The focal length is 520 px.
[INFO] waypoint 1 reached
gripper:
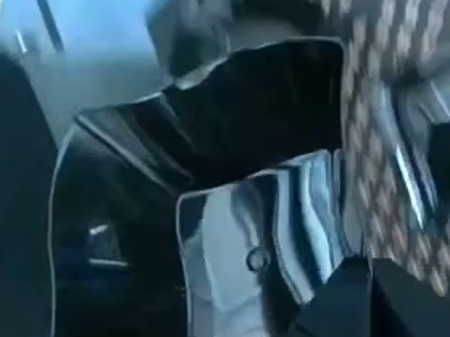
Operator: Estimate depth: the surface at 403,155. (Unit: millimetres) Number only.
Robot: 199
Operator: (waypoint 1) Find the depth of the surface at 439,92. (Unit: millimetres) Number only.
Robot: 189
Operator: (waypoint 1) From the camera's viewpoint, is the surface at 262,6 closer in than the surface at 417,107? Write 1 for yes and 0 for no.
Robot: 0
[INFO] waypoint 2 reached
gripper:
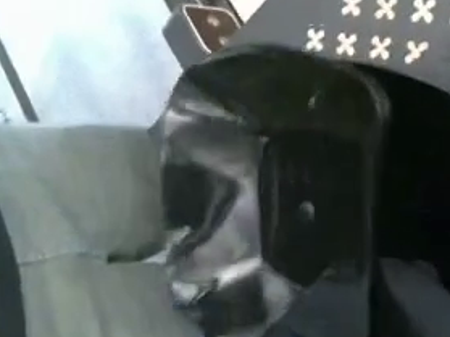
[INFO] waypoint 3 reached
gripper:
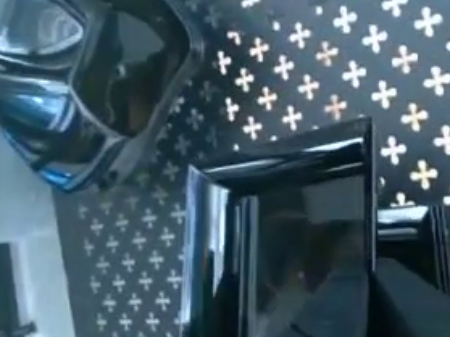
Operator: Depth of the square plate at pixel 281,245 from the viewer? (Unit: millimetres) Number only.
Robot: 123
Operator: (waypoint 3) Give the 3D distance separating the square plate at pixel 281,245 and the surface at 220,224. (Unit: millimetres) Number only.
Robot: 17
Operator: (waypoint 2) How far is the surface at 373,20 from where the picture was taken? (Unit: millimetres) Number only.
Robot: 149
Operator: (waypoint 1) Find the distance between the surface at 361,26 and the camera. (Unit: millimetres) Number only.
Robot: 222
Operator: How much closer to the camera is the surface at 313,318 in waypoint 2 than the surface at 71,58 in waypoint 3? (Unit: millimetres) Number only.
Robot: 105
